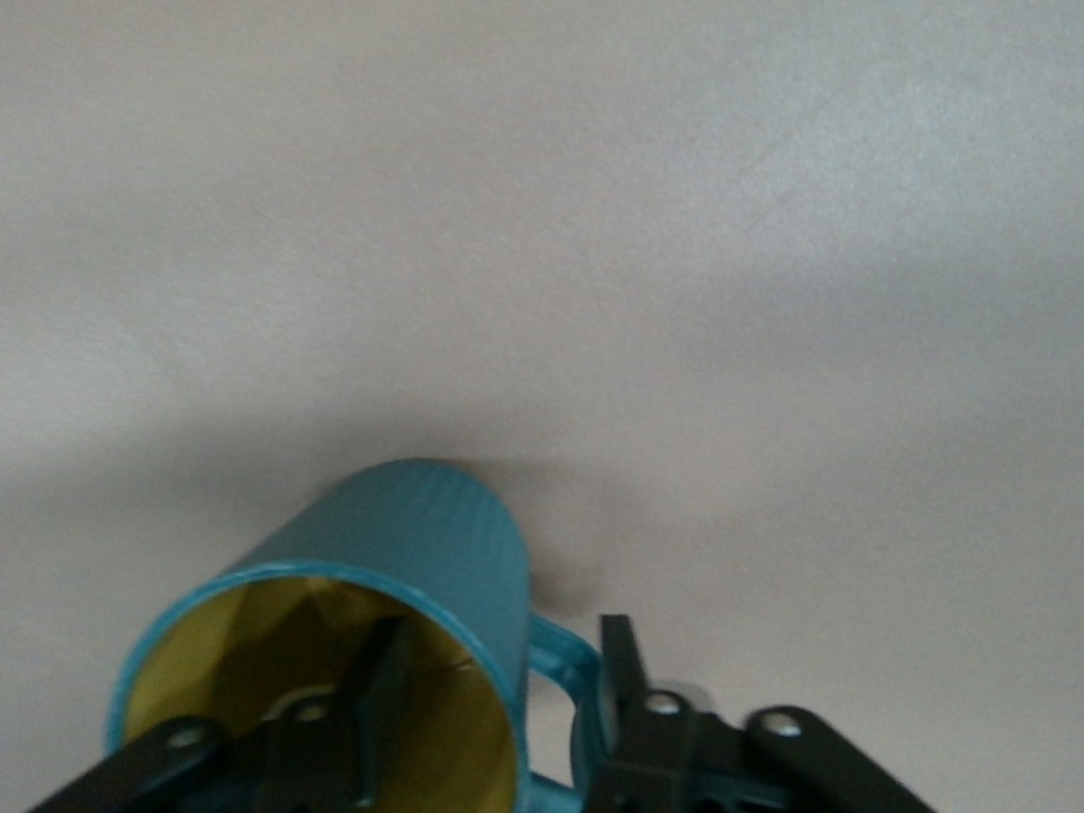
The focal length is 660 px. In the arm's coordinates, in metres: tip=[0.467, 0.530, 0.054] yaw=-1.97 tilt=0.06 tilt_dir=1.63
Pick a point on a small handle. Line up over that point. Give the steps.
Small handle: pixel (568, 661)
Going straight down, the gripper lands at: (519, 570)
Gap right in the picture ≈ 0.016 m
Gap up in the picture ≈ -0.010 m
Picture right, in the arm's axes = (cos(yaw), sin(yaw)) = (cos(-1.97), sin(-1.97)) = (-0.389, -0.921)
Picture up, in the arm's axes = (-sin(yaw), cos(yaw)) = (0.921, -0.389)
Move = gap right × picture right + gap up × picture up = 0.016 × (-0.389, -0.921) + (-0.010) × (0.921, -0.389) = (-0.015, -0.011) m
Target = tip + move = (0.467, 0.530) + (-0.015, -0.011) = (0.452, 0.519) m
Distance to move = √((-0.015)² + (-0.011)²) = 0.019 m
Lined up already (within 0.02 m)? 0.019 < 0.02, so yes
